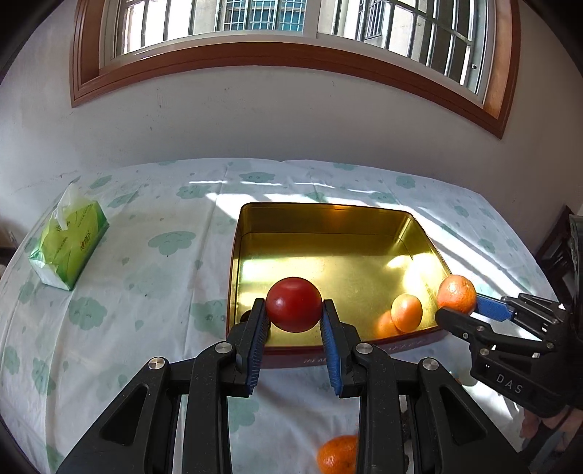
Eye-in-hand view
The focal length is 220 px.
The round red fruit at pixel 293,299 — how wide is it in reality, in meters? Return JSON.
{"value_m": 0.028}
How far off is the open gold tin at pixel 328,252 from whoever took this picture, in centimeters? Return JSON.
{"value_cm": 28.5}
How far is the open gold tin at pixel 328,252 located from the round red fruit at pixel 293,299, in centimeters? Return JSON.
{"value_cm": 18.6}
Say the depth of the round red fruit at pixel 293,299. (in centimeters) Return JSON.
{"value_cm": 10.4}
